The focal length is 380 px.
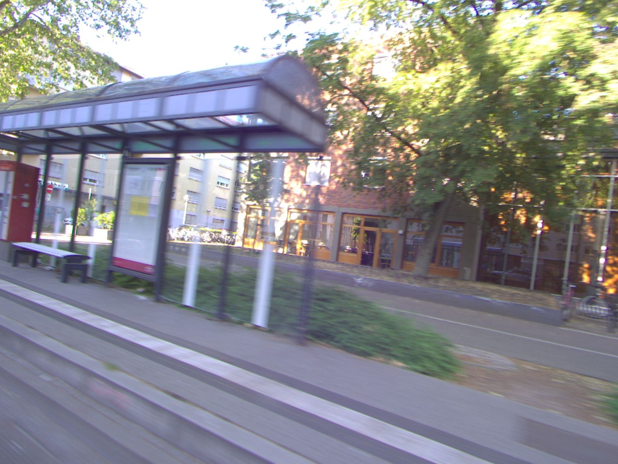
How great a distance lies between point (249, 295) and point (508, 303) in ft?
25.5

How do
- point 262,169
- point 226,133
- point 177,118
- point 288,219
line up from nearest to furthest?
1. point 177,118
2. point 226,133
3. point 262,169
4. point 288,219

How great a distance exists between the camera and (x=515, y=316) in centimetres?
1031

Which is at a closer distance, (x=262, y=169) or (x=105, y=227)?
(x=262, y=169)

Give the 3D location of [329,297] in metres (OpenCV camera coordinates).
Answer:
(0.30, 0.95, 5.70)

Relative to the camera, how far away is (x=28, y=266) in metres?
7.59

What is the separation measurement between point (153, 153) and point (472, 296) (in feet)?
29.7

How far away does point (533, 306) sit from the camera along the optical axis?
35.5ft

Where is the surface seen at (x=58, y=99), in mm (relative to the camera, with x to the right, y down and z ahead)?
(-3477, -1771, 5243)

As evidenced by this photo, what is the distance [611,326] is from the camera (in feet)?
32.1

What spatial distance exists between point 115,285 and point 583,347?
9171 mm

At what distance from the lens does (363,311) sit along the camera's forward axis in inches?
216

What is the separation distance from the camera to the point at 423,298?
11.5 m

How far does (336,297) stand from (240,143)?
102 inches

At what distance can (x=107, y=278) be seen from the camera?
6.39 m

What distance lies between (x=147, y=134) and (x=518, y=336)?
26.6 feet

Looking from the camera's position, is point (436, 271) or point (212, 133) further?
point (436, 271)

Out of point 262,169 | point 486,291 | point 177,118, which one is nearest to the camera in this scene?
point 177,118

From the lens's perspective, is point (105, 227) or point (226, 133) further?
point (105, 227)

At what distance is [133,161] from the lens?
624 centimetres

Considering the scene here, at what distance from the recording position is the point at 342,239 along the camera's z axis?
23.7 meters

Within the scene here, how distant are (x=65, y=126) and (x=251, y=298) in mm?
3394

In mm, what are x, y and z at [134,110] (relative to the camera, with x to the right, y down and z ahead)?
(-1946, -1300, 4245)
